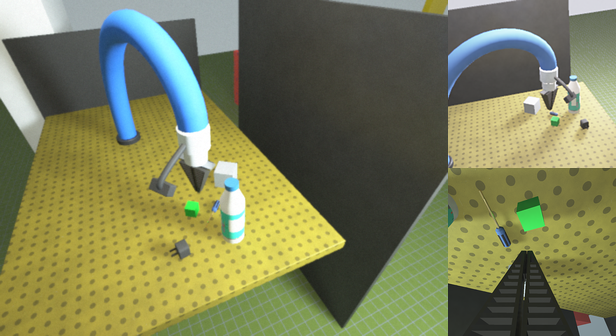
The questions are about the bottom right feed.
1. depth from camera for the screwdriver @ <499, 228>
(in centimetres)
16.8 cm.
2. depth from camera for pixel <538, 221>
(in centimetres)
13.9 cm.
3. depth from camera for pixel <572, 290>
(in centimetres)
37.2 cm.
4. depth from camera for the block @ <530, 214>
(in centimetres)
13.2 cm.
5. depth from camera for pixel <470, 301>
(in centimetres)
52.6 cm.
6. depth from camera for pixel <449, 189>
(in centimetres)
13.7 cm.
